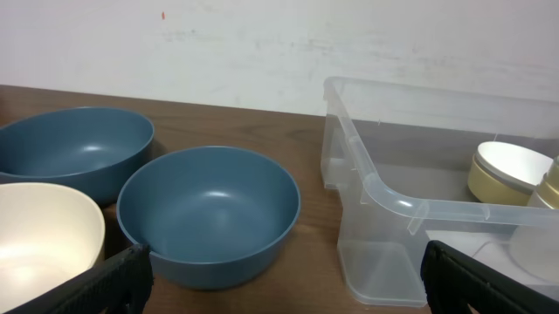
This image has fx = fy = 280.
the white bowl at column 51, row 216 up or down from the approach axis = down
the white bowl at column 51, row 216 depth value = 25.6 centimetres
